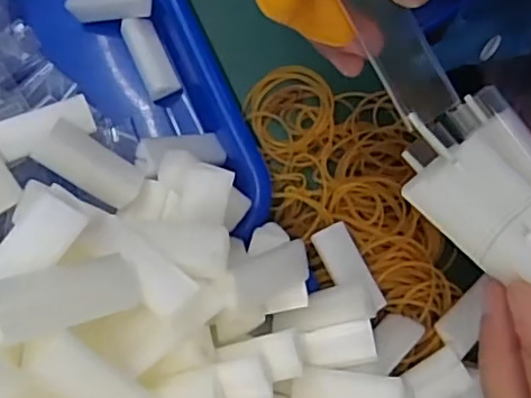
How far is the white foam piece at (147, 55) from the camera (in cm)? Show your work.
Endpoints: (132, 18), (169, 97)
Actual size: about 4.8 cm
Size in the image = sqrt((169 - 132)^2 + (97 - 18)^2) = 87 px
Focal length: about 640 px
Depth = focal length * actual size / size in the image = 640 * 4.8 / 87 = 35.3 cm
